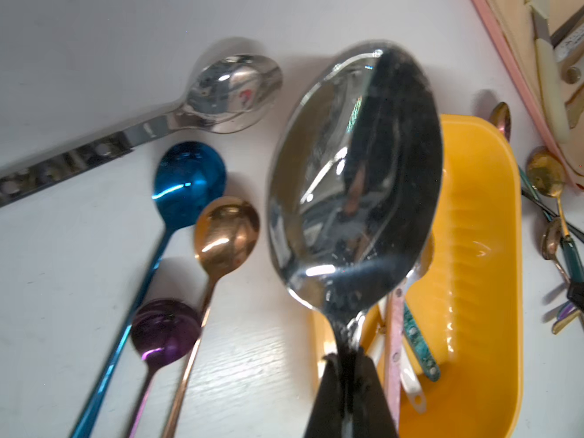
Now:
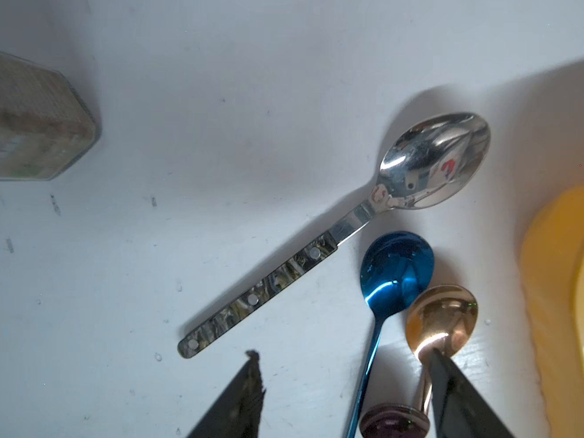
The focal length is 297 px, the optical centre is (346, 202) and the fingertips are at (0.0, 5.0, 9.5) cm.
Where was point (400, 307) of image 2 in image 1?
[191, 213]
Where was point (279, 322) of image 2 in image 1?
[45, 221]
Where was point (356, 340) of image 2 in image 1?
[141, 250]
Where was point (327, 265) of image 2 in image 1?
[118, 169]
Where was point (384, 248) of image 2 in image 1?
[176, 150]
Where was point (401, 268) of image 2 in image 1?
[190, 169]
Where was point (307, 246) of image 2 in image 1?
[95, 142]
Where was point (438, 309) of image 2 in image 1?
[223, 213]
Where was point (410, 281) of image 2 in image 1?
[200, 184]
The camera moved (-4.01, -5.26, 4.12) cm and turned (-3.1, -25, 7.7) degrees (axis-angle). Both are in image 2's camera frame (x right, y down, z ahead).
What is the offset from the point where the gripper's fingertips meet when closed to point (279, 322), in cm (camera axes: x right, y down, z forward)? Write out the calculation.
In image 1: (45, 221)
Lens distortion: small, but non-square pixels can throw off triangulation
Estimated depth ≈ 18.5 cm
Right of the camera ≈ -4.2 cm
Down from the camera ≈ 7.0 cm
From the fingertips = (right, down, depth) - fingertips = (-4.2, 7.0, 18.5) - (0.0, 5.0, 9.5) = (-4.2, 2.0, 9.0) cm
If I closed now, would that point be between the fingertips? no
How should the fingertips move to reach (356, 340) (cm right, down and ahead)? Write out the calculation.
In image 1: (141, 250)
Lens distortion: small
With the camera's turn undone = (141, 250) rotated by (3.1, 25, -7.7) degrees = (302, 242)
Parallax in y = 242 - 340 = -98 px
Pixels from centre = 242 - 202 = 40 px
Depth = (focal length × move down - pixels from centre × move ahead) / parallax = (297 × (-5.26) - 40 × 4.12) / (-98) = (-1562.22 - 164.8) / (-98) = -1727.02 / (-98) = 17.6 cm
Right of the camera ≈ 0.6 cm
Down from the camera ≈ 7.6 cm
From the fingertips = (right, down, depth) - fingertips = (0.6, 7.6, 17.6) - (0.0, 5.0, 9.5) = (0.6, 2.6, 8.1) cm
If I closed now, would that point be between the fingertips? no
